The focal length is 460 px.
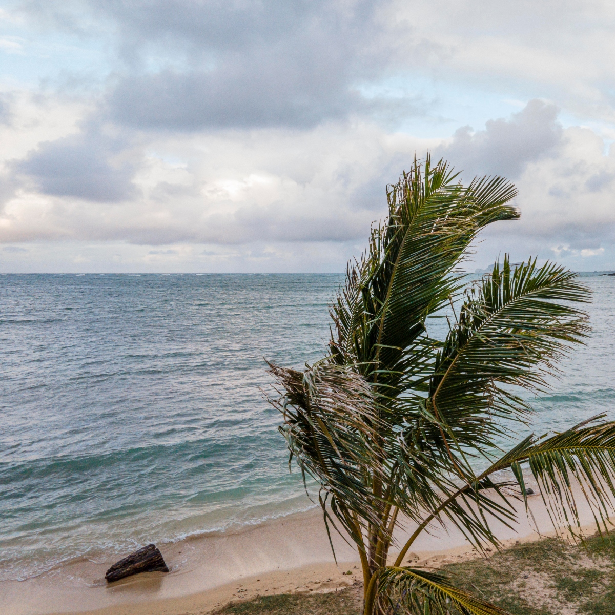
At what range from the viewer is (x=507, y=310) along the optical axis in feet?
11.1

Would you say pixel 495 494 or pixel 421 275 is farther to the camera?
pixel 495 494

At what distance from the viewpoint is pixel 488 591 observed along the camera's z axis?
231 inches

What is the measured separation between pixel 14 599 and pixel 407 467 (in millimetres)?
7372

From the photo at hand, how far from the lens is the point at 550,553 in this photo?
681 centimetres

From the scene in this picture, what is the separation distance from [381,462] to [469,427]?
2.44ft

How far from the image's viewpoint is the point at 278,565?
770 cm

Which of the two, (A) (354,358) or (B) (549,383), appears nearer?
(A) (354,358)

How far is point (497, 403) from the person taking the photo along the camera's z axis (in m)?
4.47

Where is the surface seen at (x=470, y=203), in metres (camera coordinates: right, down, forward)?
(1.45, -0.93, 4.12)

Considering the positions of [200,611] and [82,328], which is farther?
[82,328]

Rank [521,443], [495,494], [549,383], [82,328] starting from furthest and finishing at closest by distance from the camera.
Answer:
[82,328]
[549,383]
[495,494]
[521,443]

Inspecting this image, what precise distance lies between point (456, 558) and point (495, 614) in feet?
15.8

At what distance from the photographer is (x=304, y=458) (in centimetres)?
300

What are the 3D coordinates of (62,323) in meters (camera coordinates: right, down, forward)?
(-22.36, 1.43, 42.16)

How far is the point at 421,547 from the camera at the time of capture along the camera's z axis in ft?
26.3

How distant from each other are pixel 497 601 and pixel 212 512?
19.6 ft

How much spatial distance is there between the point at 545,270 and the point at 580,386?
18670 mm

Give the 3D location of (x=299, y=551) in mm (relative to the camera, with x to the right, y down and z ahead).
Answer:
(-148, 4271, 8086)

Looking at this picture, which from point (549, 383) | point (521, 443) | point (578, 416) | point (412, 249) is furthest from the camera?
point (549, 383)

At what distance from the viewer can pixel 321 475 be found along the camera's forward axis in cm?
299

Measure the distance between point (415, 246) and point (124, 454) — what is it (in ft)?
38.9

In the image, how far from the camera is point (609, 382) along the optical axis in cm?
1975
